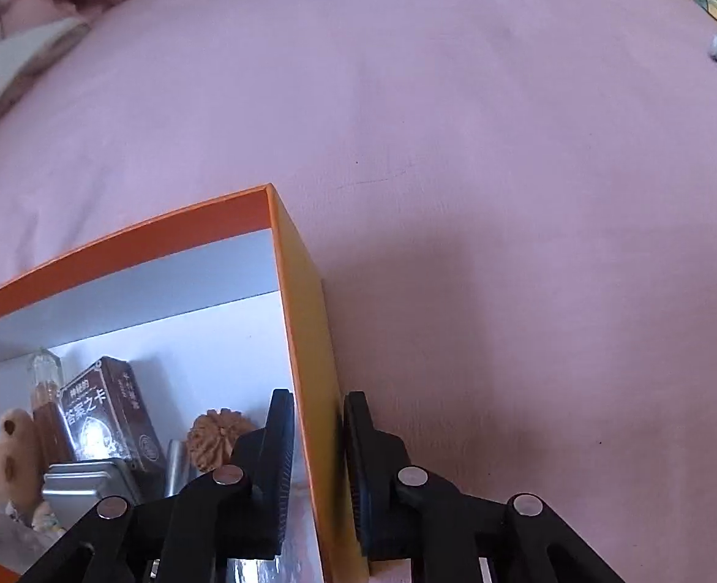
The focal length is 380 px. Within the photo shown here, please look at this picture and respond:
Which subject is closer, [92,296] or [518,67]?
[92,296]

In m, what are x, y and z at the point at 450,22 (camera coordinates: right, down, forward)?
(0.075, -0.203, 0.227)

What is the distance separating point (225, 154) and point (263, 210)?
0.12 m

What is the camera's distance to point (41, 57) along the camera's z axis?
0.42 metres

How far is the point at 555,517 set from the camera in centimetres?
6.1

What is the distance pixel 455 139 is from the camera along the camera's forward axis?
17.4cm

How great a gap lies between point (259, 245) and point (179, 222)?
28 mm

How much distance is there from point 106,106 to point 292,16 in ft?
0.64

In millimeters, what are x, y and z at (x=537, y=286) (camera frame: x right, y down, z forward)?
(70, -2, 137)

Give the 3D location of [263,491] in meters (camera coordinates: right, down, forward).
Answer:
(-0.020, 0.043, 0.072)

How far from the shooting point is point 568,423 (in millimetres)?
114

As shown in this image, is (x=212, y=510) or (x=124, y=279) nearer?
(x=212, y=510)

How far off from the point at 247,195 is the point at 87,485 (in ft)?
0.37

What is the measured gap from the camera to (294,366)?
0.09 meters

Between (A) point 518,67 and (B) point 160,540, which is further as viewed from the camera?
(A) point 518,67

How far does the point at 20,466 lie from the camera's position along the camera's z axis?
0.10 metres

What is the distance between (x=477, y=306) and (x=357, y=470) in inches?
3.17

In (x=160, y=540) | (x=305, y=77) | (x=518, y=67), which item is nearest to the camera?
(x=160, y=540)

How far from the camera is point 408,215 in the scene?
15.9 cm

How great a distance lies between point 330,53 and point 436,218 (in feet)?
0.53

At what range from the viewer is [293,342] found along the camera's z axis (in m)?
0.09

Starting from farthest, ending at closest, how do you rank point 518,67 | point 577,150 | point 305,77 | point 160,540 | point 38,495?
1. point 305,77
2. point 518,67
3. point 577,150
4. point 38,495
5. point 160,540

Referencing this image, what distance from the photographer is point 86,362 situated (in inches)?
6.06
